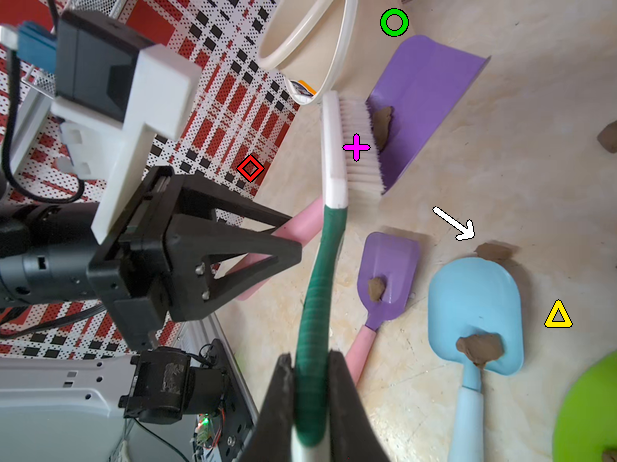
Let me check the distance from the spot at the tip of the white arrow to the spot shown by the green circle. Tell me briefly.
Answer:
Just about 27.9 cm.
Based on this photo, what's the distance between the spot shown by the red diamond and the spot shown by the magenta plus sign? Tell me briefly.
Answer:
About 60.8 cm, straight-line.
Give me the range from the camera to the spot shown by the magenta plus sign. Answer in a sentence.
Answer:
The depth is 13.6 cm.
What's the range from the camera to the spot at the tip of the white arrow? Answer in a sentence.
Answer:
The spot at the tip of the white arrow sits about 25.7 cm away.
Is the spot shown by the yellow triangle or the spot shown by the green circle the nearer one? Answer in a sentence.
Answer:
The spot shown by the yellow triangle is closer to the camera.
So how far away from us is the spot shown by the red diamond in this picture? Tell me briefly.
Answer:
Depth: 70.3 cm.
